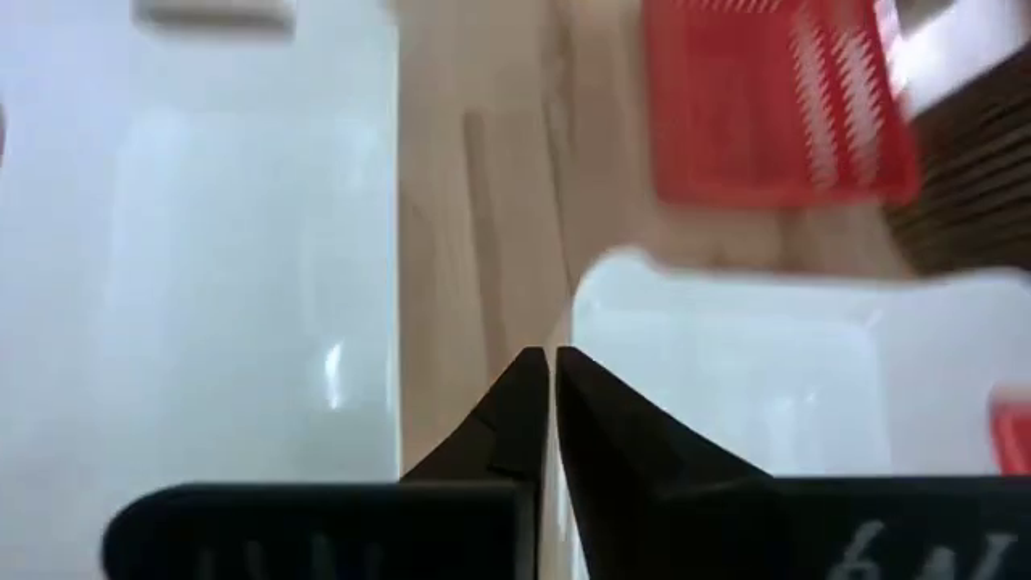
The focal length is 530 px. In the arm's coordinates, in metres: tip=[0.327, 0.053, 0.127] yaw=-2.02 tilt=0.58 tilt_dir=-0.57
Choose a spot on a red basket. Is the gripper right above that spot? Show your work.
Red basket: pixel (778, 105)
Going straight down, the gripper lands at: (512, 394)
Offset right in the picture ≈ 0.152 m
Offset up in the picture ≈ 0.162 m
Picture right, in the arm's axes = (cos(yaw), sin(yaw)) = (cos(-2.02), sin(-2.02)) = (-0.434, -0.901)
Picture up, in the arm's axes = (-sin(yaw), cos(yaw)) = (0.901, -0.434)
Move = offset right × picture right + offset up × picture up = 0.152 × (-0.434, -0.901) + 0.162 × (0.901, -0.434) = (0.080, -0.207) m
New position = tip + move = (0.327, 0.053) + (0.080, -0.207) = (0.407, -0.154) m
Distance to move = √(0.080² + (-0.207)²) = 0.222 m
Lined up (within 0.02 m)? 0.222 ≥ 0.02, so no
